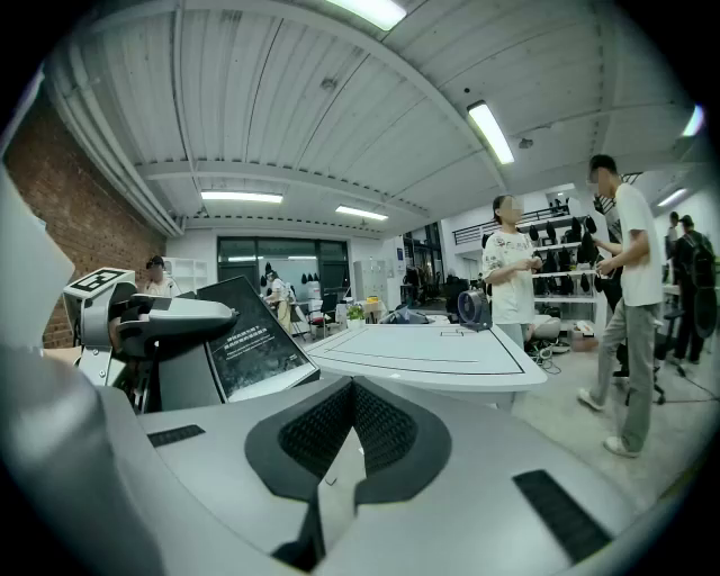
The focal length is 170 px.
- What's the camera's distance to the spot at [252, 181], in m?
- 2.279 m.
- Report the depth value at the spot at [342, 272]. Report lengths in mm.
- 5160 mm.
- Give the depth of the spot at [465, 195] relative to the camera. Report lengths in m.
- 3.167 m.
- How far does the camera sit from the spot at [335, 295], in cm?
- 392.8 cm.
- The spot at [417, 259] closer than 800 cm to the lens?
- Yes.
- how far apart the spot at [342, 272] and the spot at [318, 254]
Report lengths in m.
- 0.897 m.
